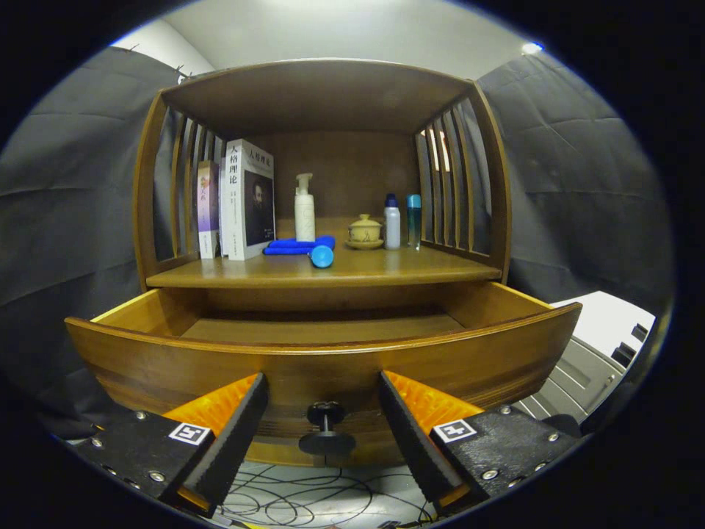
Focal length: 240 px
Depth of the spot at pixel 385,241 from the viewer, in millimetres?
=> approximately 524 mm
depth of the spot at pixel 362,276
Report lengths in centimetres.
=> approximately 29.2 cm
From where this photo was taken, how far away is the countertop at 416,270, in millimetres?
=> approximately 323 mm
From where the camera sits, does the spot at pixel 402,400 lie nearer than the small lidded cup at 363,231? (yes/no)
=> yes
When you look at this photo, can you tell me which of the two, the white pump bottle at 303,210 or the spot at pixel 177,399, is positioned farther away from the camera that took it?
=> the white pump bottle at 303,210
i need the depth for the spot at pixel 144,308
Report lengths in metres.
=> approximately 0.227 m
